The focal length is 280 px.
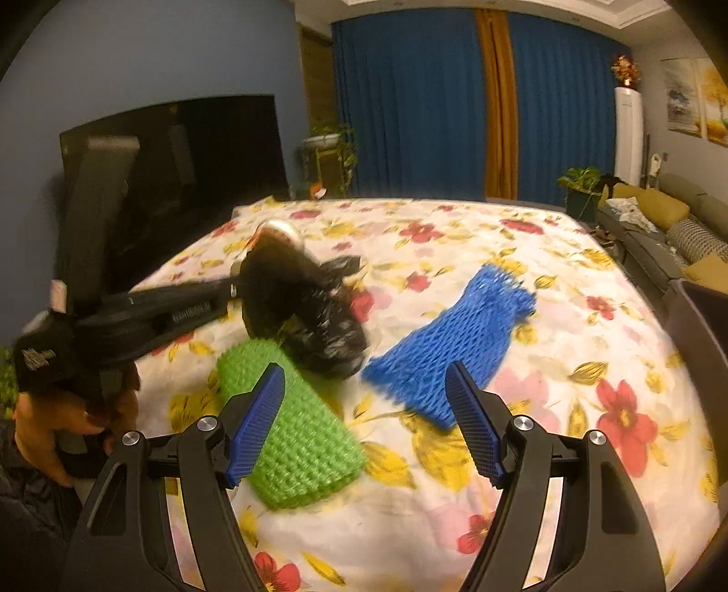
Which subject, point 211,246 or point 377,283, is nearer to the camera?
point 377,283

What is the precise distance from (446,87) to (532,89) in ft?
3.179

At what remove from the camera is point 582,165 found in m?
2.153

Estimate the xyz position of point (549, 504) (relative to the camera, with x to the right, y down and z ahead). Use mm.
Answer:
(105, 116, 98)

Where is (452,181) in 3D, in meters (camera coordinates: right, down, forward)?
(1.026, -1.317, 2.882)

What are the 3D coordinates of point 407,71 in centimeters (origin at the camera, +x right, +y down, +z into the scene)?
(50.1, -247.7, 232.2)

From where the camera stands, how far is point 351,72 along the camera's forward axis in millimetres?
2491

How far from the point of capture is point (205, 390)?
0.646ft

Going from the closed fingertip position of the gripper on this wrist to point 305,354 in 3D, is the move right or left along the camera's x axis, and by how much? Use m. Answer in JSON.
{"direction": "left", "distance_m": 0.040}

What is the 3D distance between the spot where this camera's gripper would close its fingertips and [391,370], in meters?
0.067

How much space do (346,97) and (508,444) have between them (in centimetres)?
355.3

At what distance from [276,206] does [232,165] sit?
1.013 meters

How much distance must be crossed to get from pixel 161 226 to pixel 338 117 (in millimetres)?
2666

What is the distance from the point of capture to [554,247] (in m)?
0.348

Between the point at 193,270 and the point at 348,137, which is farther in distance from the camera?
the point at 348,137

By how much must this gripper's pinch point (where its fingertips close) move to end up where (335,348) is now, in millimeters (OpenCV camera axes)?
(-18, -5, 44)

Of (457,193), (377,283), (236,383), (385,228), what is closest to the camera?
(236,383)

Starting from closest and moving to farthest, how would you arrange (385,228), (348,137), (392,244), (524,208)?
(392,244) < (385,228) < (524,208) < (348,137)

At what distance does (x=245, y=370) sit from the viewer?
0.174 meters

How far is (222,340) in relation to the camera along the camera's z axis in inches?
9.90

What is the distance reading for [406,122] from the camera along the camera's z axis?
8.775 feet

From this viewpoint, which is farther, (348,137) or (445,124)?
(445,124)

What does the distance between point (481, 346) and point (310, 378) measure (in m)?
0.132

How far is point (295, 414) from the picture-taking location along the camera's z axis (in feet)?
0.493

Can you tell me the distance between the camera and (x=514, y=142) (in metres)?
2.378

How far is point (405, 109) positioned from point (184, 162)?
2.495 metres

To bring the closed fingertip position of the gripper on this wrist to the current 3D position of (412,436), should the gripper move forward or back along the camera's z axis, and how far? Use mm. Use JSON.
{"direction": "forward", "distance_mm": 28}
